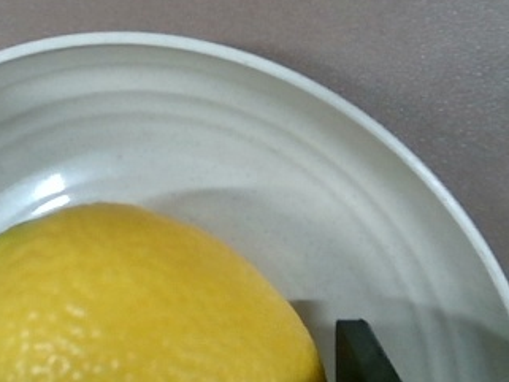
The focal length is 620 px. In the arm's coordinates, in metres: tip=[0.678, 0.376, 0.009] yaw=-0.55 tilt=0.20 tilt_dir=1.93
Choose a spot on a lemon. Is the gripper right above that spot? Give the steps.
Lemon: at (146, 351)
Spot straight below the gripper: (156, 330)
Error right in the image ≈ 0.009 m
Error up in the image ≈ 0.014 m, after correcting for the viewing angle (in raw pixels, the point is below the landing spot)
Image right, in the arm's axes = (cos(yaw), sin(yaw)) = (cos(-0.55), sin(-0.55)) = (0.853, -0.523)
Image up, in the arm's axes = (-sin(yaw), cos(yaw)) = (0.523, 0.853)
Move = error right × image right + error up × image up = 0.009 × (0.853, -0.523) + 0.014 × (0.523, 0.853) = (0.015, 0.007) m
New position = tip + move = (0.678, 0.376) + (0.015, 0.007) = (0.693, 0.383) m
Distance to move = √(0.015² + 0.007²) = 0.017 m
Lined up (within 0.02 m)? 0.017 < 0.02, so yes
